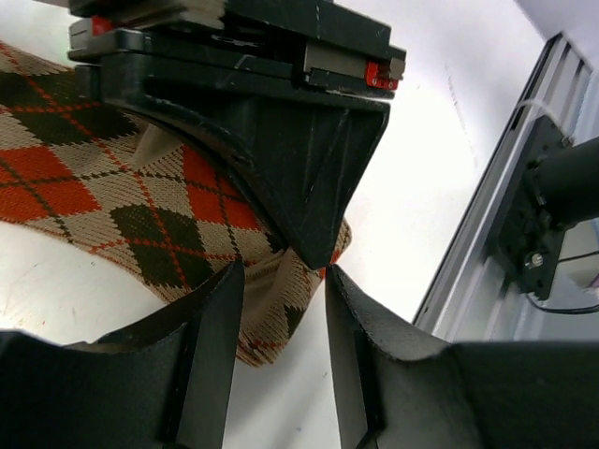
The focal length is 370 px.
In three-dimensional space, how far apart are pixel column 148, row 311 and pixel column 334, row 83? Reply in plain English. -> The distance from pixel column 148, row 311 to pixel column 334, row 83 is 123 mm.
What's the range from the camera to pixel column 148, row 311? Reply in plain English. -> The depth of pixel column 148, row 311 is 163 mm.
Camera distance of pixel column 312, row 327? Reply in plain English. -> The depth of pixel column 312, row 327 is 198 mm.
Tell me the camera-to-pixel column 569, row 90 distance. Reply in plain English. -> The range from the camera to pixel column 569, row 90 is 450 mm.
